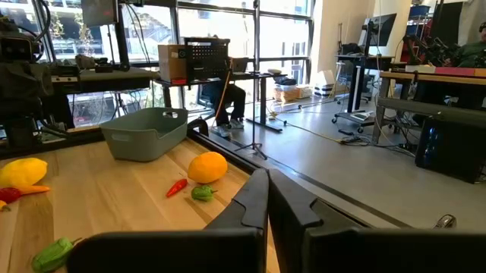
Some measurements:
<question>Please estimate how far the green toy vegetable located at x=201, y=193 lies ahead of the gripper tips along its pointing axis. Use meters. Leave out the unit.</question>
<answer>0.253</answer>
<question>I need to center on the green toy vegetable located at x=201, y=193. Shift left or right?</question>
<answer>left</answer>
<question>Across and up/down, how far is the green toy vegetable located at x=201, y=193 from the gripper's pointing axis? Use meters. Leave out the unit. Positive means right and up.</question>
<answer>-0.086, -0.175</answer>
